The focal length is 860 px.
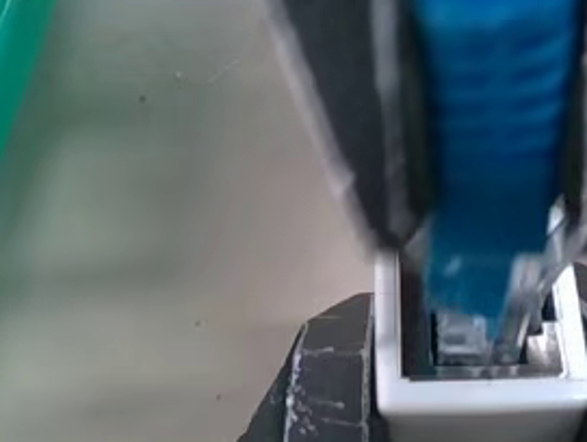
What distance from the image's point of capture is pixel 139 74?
0.448 feet

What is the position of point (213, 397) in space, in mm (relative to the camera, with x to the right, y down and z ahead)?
(-9, 21, 101)

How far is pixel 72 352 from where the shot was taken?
0.356 ft

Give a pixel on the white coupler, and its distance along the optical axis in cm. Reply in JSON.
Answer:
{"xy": [484, 417], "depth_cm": 6.9}

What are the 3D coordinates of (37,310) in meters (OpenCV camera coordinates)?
(-0.032, 0.012, 0.113)

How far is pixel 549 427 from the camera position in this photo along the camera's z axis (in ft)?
0.229

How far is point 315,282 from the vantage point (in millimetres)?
109

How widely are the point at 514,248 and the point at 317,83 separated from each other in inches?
0.69

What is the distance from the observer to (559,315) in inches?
2.80

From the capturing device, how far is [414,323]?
0.075 metres

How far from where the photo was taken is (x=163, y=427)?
10.0 centimetres

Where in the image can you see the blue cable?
(494, 100)

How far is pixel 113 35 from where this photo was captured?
14.3 cm

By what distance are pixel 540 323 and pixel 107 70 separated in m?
0.090
